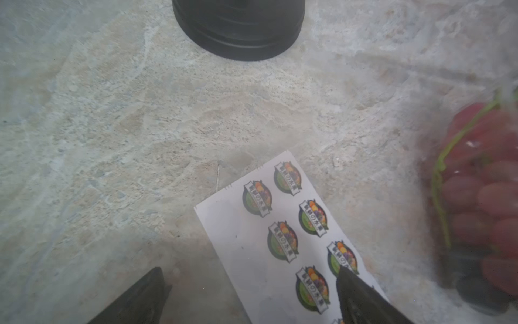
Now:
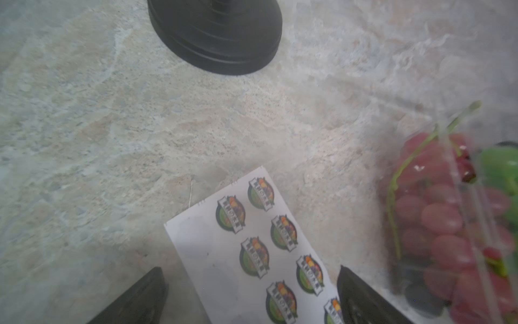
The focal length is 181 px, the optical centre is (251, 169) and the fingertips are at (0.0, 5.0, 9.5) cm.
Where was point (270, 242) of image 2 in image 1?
[298, 227]
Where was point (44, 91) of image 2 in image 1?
[88, 90]
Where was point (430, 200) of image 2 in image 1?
[488, 180]
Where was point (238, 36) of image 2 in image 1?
[259, 19]
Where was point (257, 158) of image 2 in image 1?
[282, 142]
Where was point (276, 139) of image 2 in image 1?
[302, 122]
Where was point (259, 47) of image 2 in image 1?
[280, 28]
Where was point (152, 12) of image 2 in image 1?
[176, 6]
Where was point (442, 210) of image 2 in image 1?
[506, 190]
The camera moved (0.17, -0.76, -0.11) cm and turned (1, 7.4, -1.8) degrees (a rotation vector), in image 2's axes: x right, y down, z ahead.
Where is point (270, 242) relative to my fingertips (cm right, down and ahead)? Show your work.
Same point in image 1: (298, 227)
Lens distortion: small
With the camera's turn undone = (298, 227) rotated by (-1, -7.4, 1.8) degrees = (272, 230)
Disparity in y = 230 − 242 = -12 px
Pixels from centre = 230 − 169 = 61 px
Depth = (focal length × move down − pixels from centre × move ahead) ÷ disparity = (181 × (-0.76) − 61 × (-0.11)) ÷ (-12) = (-137.56 − (-6.71)) ÷ (-12) = -130.85 ÷ (-12) = 10.9 cm
Right of the camera ≈ 1.1 cm
Down from the camera ≈ 4.1 cm
Offset = (right, down, depth) − fingertips = (1.1, 4.1, 10.9) − (0.0, 5.0, 9.5) = (1.1, -0.9, 1.4) cm
Between the fingers? no
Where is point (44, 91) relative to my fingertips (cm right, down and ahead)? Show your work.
Same point in image 1: (88, 90)
Lens distortion: small, but non-square pixels can throw off triangulation
Estimated depth ≈ 11.0 cm
Right of the camera ≈ -12.6 cm
Down from the camera ≈ -4.5 cm
Offset = (right, down, depth) − fingertips = (-12.6, -4.5, 11.0) − (0.0, 5.0, 9.5) = (-12.6, -9.5, 1.5) cm
Between the fingers? no
